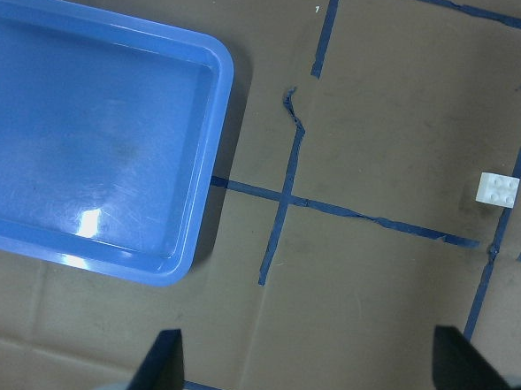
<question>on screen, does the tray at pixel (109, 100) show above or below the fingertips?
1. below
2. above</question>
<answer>2</answer>
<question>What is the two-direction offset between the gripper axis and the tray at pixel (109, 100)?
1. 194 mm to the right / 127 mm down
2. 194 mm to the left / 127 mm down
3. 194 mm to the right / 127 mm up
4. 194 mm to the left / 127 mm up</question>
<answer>4</answer>
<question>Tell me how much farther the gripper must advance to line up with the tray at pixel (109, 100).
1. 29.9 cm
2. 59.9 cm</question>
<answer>1</answer>
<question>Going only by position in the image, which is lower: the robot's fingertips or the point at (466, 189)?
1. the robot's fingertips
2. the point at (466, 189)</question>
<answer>1</answer>
